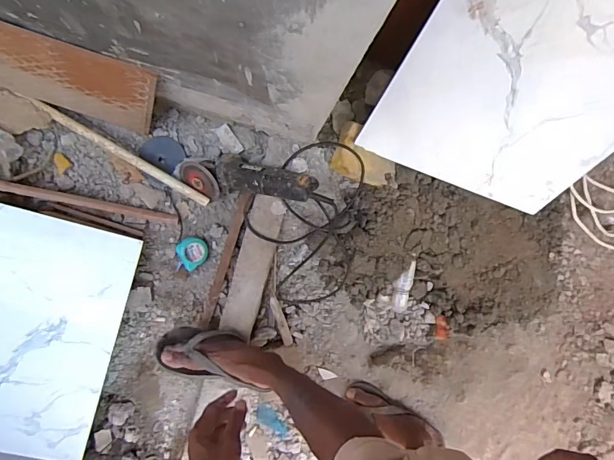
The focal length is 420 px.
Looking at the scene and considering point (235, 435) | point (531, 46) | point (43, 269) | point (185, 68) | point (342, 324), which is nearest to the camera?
point (235, 435)

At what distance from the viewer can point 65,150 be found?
94.3 cm

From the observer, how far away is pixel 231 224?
97.7cm

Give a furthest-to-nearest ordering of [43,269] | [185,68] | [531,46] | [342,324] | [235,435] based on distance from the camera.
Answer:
1. [342,324]
2. [43,269]
3. [531,46]
4. [185,68]
5. [235,435]

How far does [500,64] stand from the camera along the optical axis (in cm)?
74.7

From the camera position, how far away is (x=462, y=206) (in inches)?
39.28

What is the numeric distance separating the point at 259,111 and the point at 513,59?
449 millimetres

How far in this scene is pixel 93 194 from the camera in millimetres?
964

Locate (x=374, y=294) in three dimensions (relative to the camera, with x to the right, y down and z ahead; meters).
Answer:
(0.164, 0.157, 1.034)

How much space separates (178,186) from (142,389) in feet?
1.526

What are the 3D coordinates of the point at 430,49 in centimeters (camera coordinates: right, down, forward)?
(21.7, -31.7, 74.7)

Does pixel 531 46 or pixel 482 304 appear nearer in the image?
pixel 531 46

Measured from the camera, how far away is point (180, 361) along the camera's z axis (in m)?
0.806

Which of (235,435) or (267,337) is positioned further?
(267,337)

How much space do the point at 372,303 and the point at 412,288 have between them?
0.105m

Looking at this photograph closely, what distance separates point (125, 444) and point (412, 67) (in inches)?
40.14

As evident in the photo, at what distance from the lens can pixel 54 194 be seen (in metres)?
0.942

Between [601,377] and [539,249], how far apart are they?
371mm

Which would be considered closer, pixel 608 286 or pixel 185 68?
pixel 185 68

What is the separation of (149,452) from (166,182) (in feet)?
2.000

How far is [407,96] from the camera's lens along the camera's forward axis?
0.828 meters

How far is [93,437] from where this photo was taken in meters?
0.979

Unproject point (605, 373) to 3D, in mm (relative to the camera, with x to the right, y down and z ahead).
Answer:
(748, 360, 1065)
